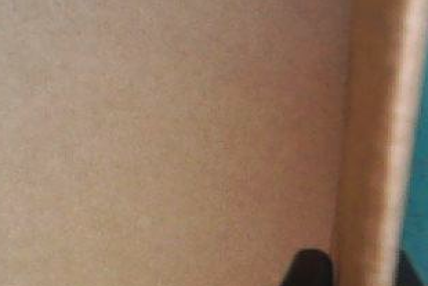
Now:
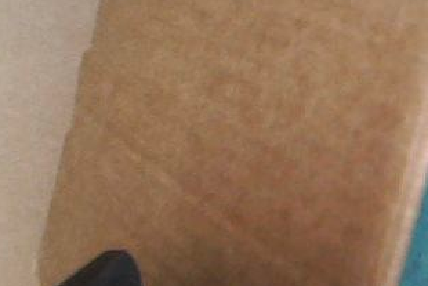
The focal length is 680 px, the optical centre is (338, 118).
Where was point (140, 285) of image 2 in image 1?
on the gripper
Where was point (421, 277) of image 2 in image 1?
out of view
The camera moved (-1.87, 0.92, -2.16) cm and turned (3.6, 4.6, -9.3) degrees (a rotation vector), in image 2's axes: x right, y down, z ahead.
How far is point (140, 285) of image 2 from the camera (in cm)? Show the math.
Match in image 1: it moves with the camera, so can't triangulate
Estimated depth ≈ 11.9 cm
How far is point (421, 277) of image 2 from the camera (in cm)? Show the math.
Match in image 1: out of view, so can't triangulate
Estimated depth ≈ 20.6 cm
